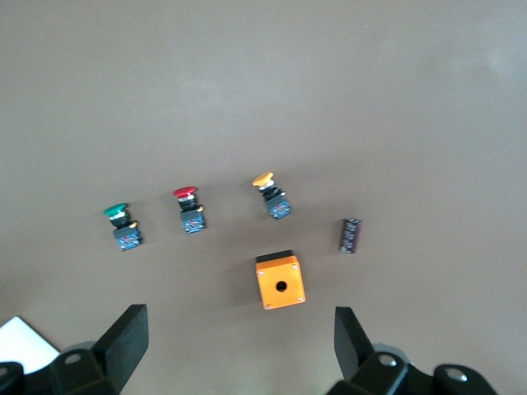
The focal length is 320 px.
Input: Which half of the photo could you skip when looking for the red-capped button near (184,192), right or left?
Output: right
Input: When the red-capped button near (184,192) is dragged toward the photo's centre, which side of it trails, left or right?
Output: left
